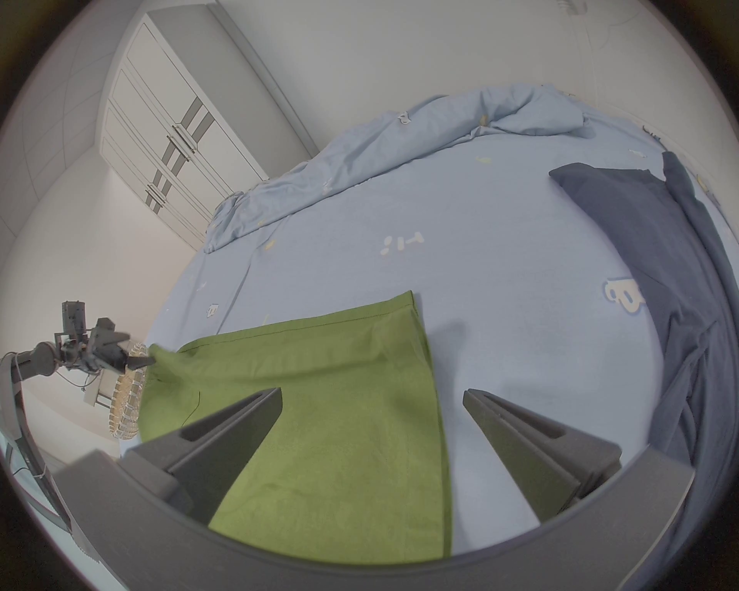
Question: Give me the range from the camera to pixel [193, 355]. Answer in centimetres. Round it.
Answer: 28 centimetres

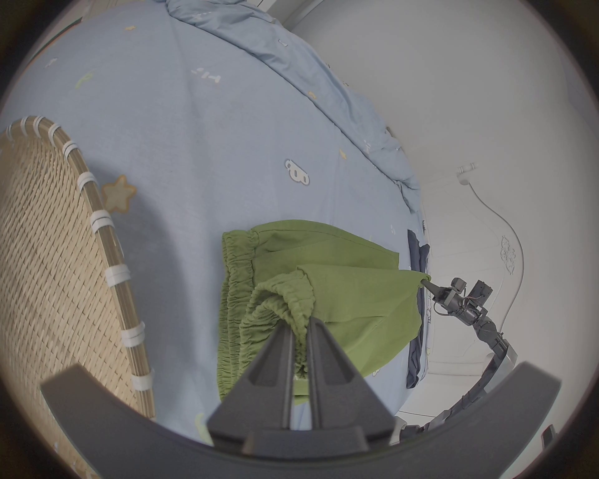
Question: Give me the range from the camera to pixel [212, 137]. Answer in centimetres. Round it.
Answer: 16 centimetres

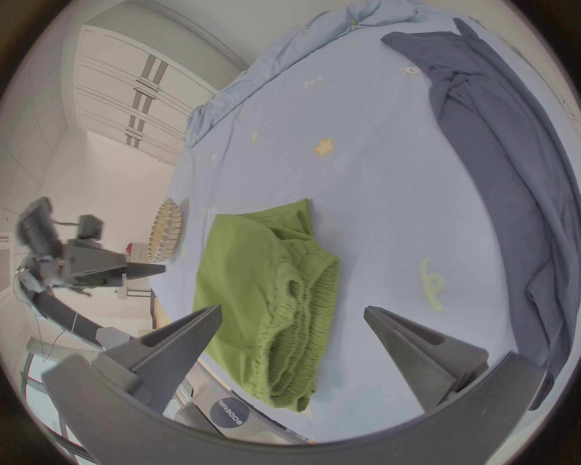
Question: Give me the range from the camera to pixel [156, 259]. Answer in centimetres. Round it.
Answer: 47 centimetres

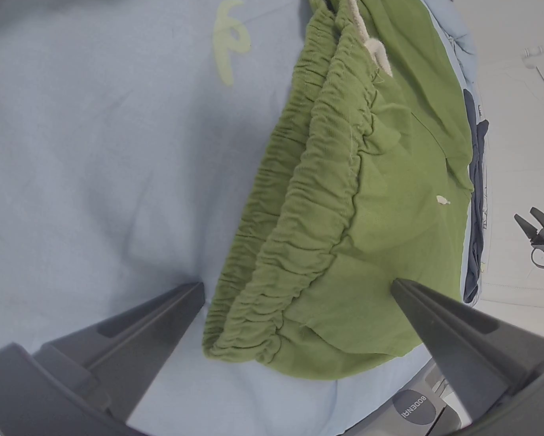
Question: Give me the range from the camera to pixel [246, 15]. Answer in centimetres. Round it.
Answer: 8 centimetres

